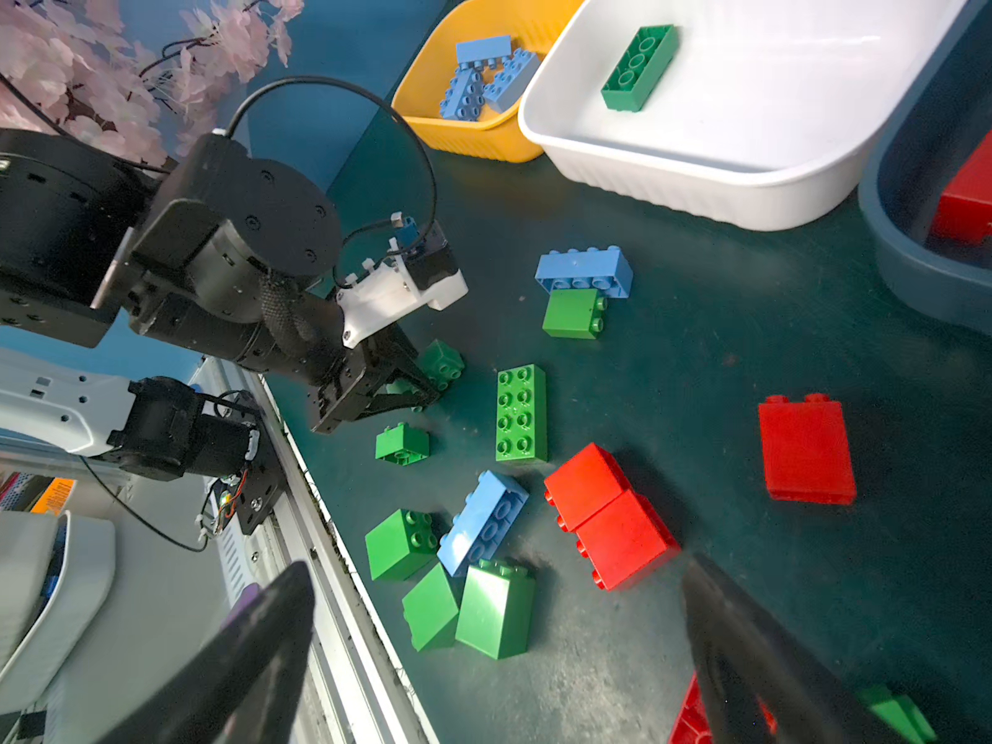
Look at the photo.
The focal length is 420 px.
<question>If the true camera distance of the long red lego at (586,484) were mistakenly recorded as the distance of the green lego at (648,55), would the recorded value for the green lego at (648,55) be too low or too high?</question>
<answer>too low</answer>
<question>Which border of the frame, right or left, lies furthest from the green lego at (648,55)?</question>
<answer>left</answer>
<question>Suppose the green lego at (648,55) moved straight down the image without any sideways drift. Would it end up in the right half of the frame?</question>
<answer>yes</answer>
